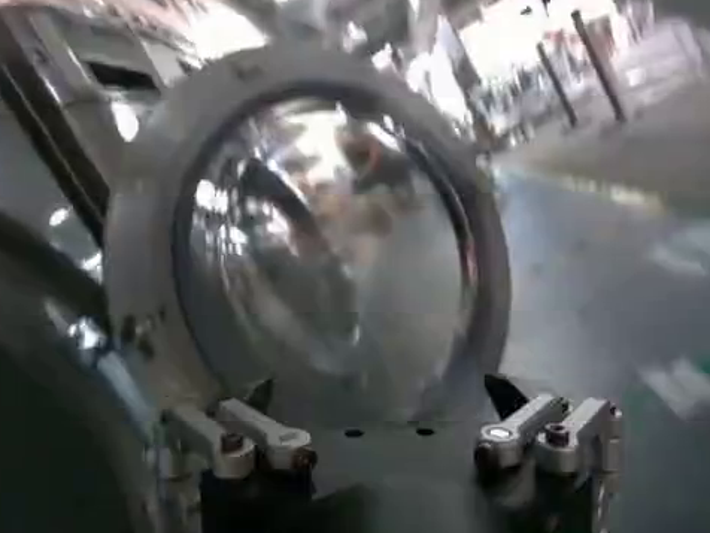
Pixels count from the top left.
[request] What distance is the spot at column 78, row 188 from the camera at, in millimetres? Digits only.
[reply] 610
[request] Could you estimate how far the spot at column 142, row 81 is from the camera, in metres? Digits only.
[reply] 0.725
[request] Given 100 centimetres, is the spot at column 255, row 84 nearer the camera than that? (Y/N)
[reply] Y
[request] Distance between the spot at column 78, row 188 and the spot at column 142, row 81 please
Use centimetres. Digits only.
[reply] 21.1
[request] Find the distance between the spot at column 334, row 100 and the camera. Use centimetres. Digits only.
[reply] 62.8
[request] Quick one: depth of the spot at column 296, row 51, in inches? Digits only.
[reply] 23.4
